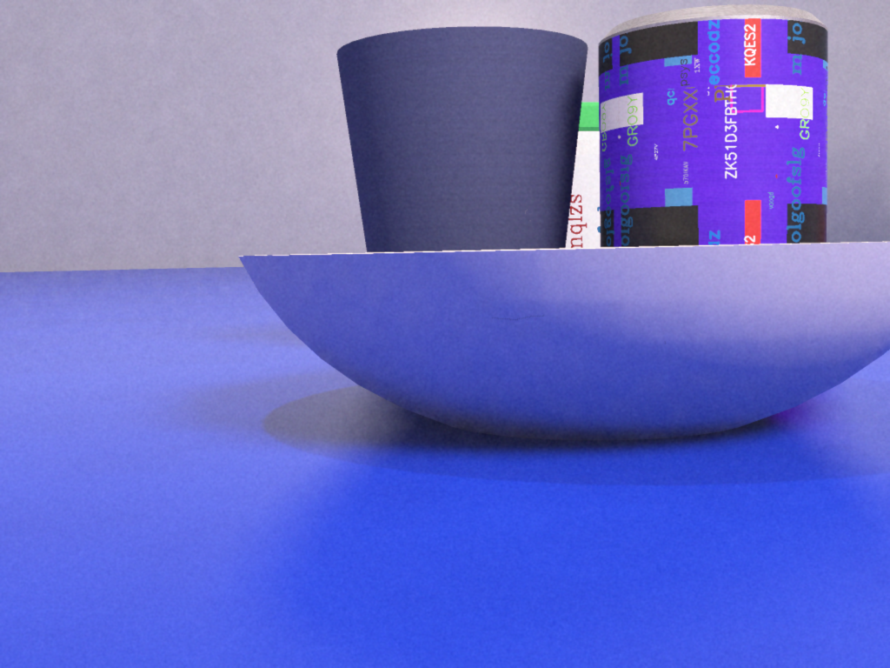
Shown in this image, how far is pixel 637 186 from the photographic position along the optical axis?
0.332 m

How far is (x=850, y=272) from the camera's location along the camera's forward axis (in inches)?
6.73

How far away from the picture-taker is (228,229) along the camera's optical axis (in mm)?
3298

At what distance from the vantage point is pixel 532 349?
176 mm

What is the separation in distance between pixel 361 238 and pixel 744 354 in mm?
3179

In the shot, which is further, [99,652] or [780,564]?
[780,564]

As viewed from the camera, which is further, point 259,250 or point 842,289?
point 259,250

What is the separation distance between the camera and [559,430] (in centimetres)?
20.1

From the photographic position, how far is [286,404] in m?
0.267

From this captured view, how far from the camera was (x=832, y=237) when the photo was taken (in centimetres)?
342.1

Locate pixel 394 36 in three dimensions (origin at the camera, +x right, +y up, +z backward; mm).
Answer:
(-17, 98, -347)

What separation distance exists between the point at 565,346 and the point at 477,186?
7.26 inches

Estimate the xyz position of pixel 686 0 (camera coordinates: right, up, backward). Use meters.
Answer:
(0.764, 1.056, -3.331)

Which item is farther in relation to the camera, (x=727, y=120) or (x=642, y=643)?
(x=727, y=120)

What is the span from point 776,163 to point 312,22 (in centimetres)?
312.6

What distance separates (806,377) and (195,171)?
3241 millimetres

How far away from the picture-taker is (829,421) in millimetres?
223
